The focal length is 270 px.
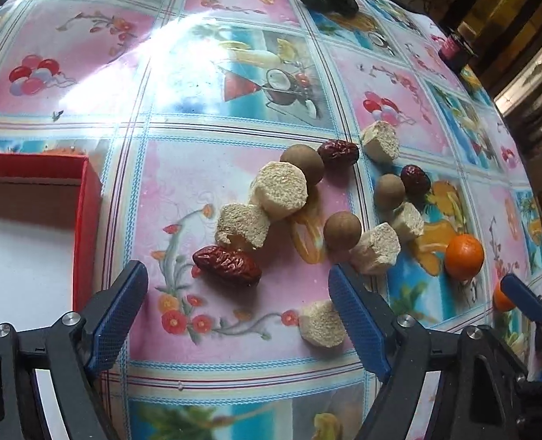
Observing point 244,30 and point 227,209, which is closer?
point 227,209

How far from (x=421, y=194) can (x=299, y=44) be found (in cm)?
17.5

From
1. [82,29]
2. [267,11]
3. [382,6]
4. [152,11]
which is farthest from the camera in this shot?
[382,6]

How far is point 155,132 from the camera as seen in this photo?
5.71 inches

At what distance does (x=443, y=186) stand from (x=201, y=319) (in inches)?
8.78

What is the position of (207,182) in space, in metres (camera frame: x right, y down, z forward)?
(-0.035, -0.021, 0.144)

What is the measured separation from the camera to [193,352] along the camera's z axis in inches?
4.48

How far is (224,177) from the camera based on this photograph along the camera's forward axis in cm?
14.8

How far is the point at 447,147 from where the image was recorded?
0.23m

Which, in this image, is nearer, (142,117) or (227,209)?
(227,209)

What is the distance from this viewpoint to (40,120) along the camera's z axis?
0.404 ft

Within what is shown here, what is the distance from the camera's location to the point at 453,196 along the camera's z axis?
208 mm

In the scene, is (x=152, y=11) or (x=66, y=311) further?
(x=152, y=11)

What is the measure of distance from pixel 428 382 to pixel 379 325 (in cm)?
13.2

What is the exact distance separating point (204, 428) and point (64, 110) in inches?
8.37

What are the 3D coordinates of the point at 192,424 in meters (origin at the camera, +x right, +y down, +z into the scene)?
(-0.034, 0.102, 0.100)

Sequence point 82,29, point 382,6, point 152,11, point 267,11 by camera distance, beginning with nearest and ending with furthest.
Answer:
point 82,29, point 152,11, point 267,11, point 382,6

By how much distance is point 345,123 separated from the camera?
0.626 ft

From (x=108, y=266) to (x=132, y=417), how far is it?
3.16 inches

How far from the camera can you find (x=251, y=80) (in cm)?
18.0

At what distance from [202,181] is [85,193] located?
6.6 centimetres

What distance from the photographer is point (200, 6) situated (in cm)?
20.0

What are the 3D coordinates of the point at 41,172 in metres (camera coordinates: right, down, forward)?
(-0.116, -0.022, 0.098)
